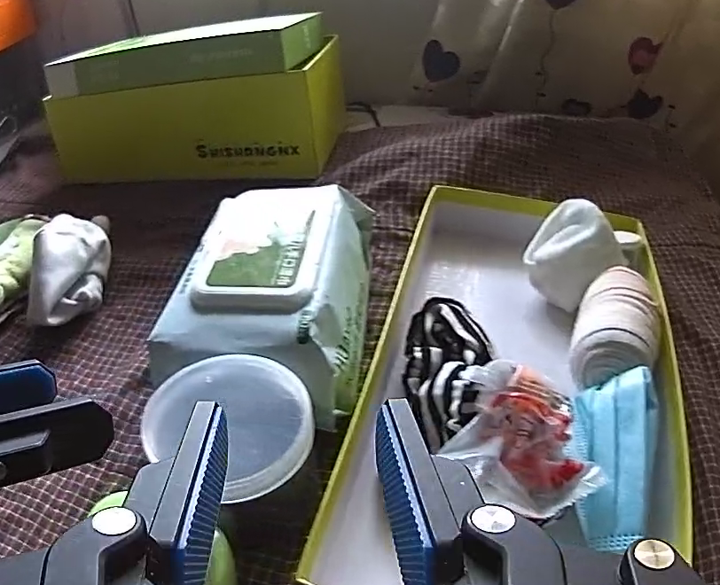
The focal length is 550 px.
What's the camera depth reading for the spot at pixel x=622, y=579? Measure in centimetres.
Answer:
6.9 centimetres.
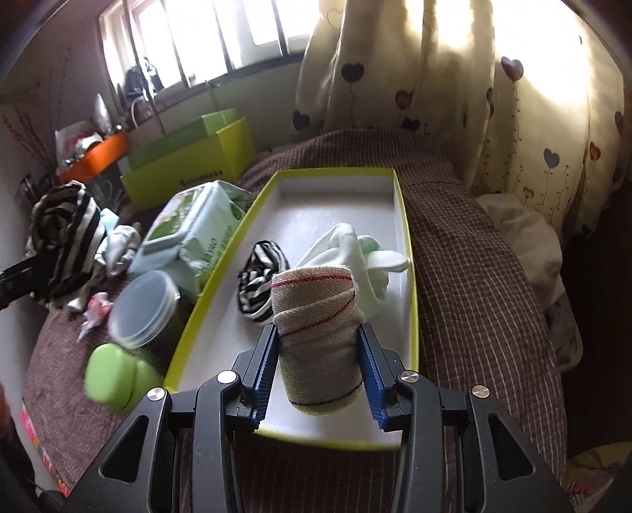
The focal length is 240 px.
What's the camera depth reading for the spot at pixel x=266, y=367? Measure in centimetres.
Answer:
8.9 centimetres.
